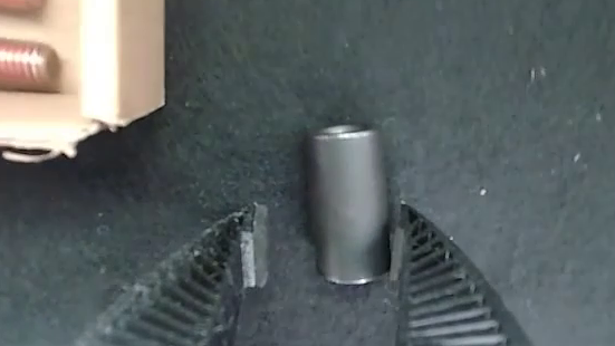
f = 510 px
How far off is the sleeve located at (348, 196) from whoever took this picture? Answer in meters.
0.131 m
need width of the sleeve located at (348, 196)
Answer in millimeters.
22 mm
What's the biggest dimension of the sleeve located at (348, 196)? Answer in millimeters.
42 mm
